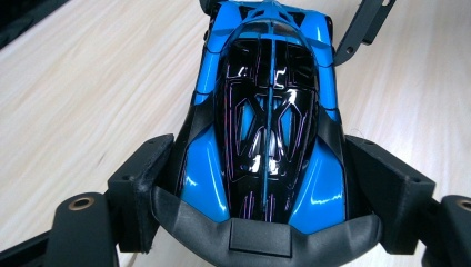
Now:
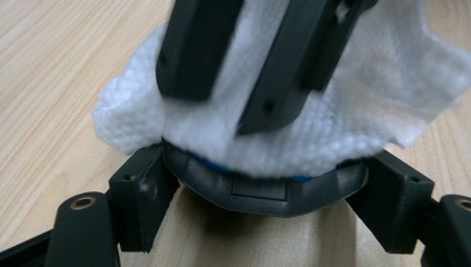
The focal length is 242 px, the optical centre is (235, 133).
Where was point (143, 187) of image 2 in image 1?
on the gripper
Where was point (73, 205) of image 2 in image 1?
on the gripper
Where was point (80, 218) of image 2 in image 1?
on the gripper
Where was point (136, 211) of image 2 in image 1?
on the gripper
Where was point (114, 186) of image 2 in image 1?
on the gripper
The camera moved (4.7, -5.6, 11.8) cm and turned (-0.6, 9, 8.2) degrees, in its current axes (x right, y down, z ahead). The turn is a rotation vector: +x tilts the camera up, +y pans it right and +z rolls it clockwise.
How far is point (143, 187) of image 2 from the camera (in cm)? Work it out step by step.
In image 1: it moves with the camera, so can't triangulate
Estimated depth ~ 6.5 cm
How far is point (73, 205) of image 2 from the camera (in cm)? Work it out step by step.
In image 1: it moves with the camera, so can't triangulate
Estimated depth ~ 5.6 cm
